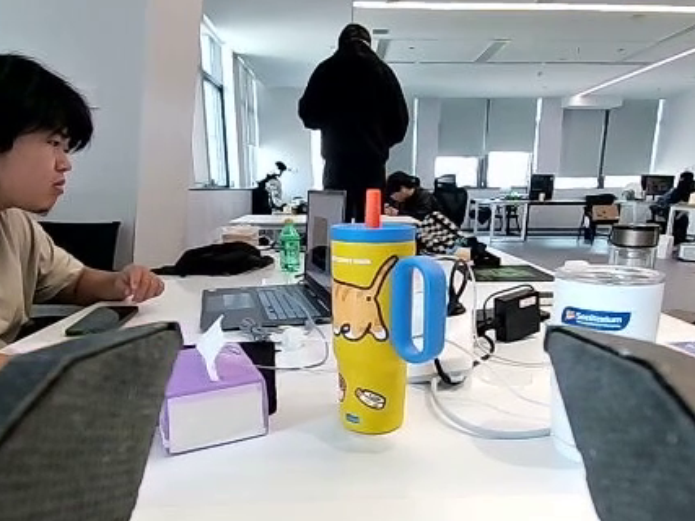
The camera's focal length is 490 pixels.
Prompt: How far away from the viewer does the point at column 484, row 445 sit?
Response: about 46.2 centimetres

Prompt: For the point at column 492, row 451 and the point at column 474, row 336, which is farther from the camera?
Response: the point at column 474, row 336

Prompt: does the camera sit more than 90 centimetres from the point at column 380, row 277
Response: no

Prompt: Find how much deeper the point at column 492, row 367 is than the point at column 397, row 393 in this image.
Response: about 18.0 centimetres

